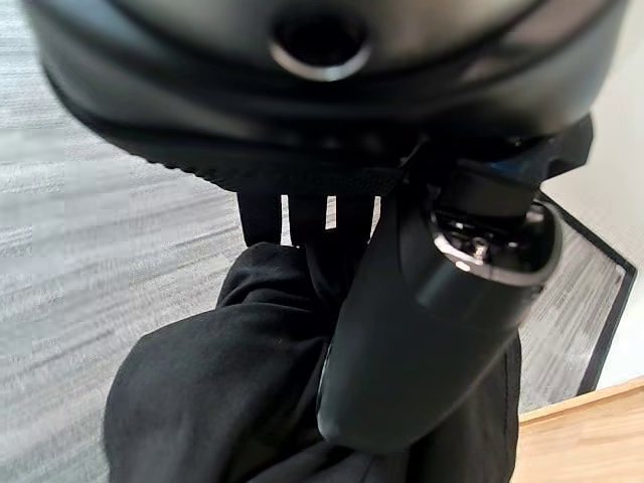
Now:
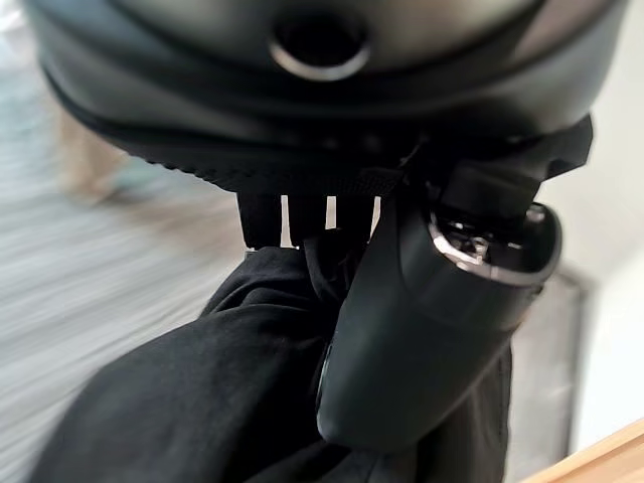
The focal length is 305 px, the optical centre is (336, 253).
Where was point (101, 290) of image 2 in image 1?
[184, 192]
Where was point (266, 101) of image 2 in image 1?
on the gripper
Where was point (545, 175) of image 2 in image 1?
on the gripper
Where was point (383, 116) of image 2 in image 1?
on the gripper
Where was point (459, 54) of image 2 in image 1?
on the gripper
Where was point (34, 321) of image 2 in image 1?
[131, 209]
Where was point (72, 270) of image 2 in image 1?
[160, 171]
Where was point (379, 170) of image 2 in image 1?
on the gripper
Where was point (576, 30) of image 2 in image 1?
on the gripper
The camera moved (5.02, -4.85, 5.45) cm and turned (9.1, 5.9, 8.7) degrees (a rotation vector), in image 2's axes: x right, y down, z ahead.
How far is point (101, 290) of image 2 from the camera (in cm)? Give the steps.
Same point in image 1: (184, 192)
Lens distortion: small
Without the rotation = (184, 192) rotated by (-9.1, -5.9, -8.7) degrees = (141, 266)
Disparity in x = 141 - 101 = 40 px
Pixels from centre = 141 - 336 = -195 px
Depth = (focal length × move right - pixels from centre × move ahead) / disparity = (305 × 5.02 - (-195) × 5.45) / 40 = (1531.1 - (-1062.75)) / 40 = 2593.85 / 40 = 64.8 cm
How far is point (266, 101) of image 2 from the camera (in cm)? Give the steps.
Same point in image 1: it moves with the camera, so can't triangulate
Estimated depth ≈ 4.7 cm
